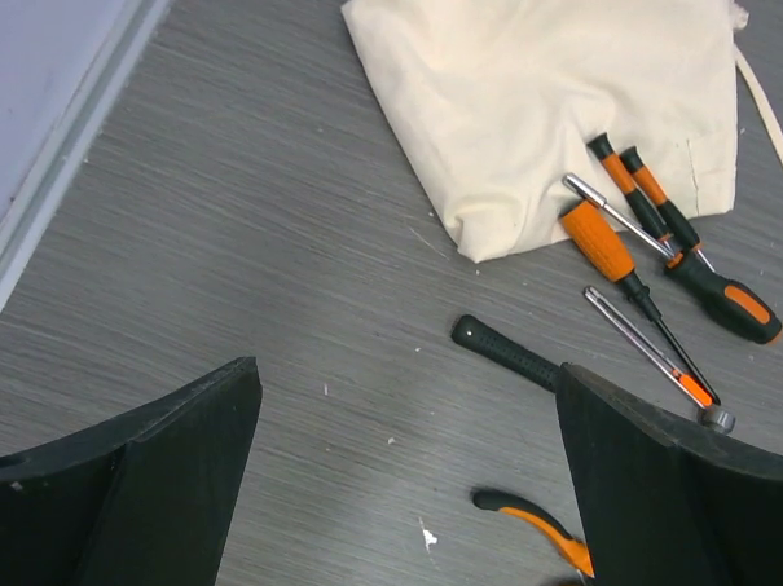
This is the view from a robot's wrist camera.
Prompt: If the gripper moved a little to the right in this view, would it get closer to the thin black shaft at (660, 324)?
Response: yes

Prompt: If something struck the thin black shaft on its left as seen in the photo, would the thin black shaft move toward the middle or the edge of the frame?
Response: the edge

